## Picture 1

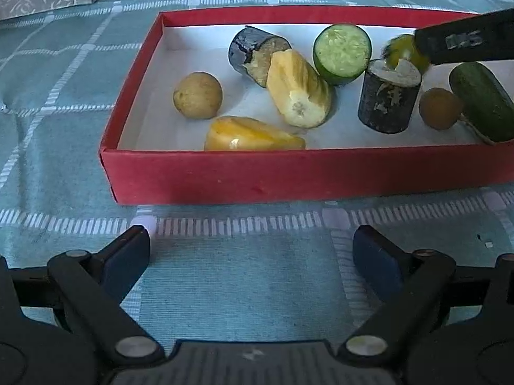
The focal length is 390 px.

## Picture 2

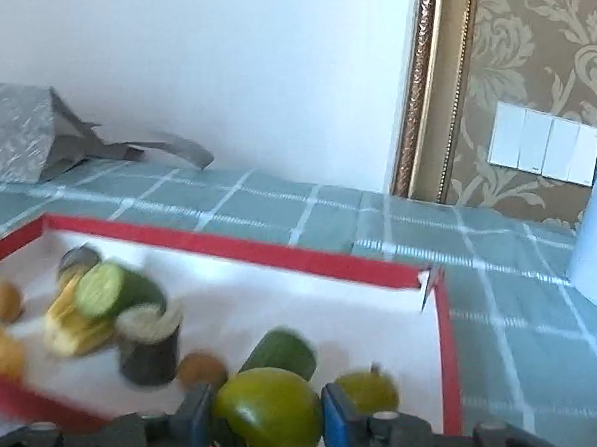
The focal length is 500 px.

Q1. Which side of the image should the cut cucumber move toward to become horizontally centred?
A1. right

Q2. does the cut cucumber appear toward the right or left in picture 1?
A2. right

